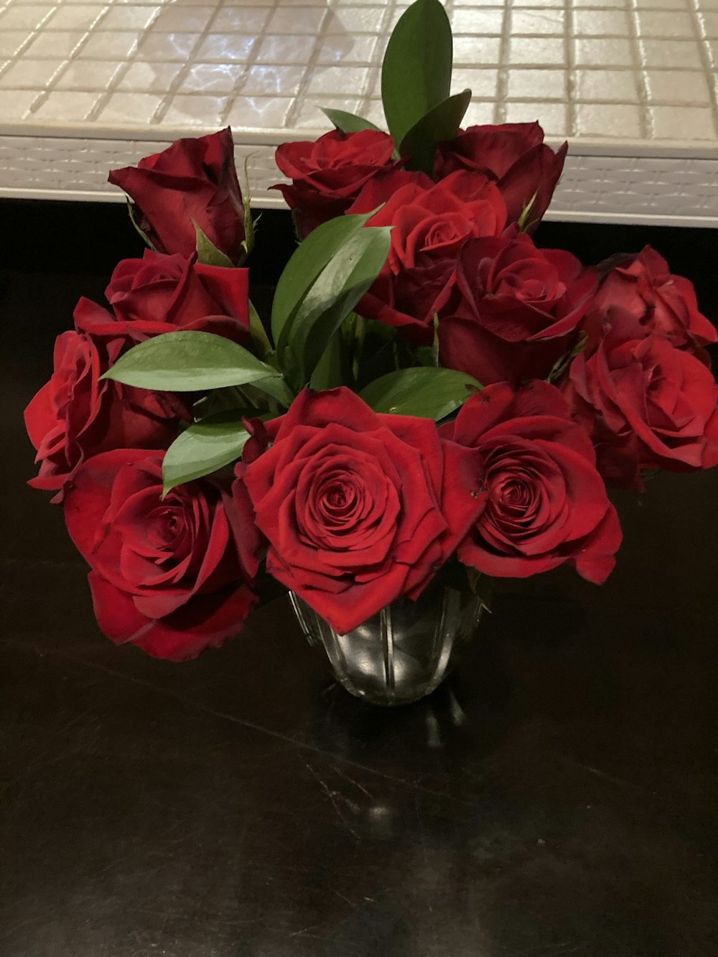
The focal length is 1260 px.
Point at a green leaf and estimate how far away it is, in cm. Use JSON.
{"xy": [189, 364], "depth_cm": 50.2}
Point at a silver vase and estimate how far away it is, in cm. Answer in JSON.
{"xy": [396, 643], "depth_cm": 65.9}
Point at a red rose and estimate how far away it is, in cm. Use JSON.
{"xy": [358, 505], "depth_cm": 48.3}
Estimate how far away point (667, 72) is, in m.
0.932
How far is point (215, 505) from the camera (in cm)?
52.5
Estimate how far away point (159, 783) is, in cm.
70.1
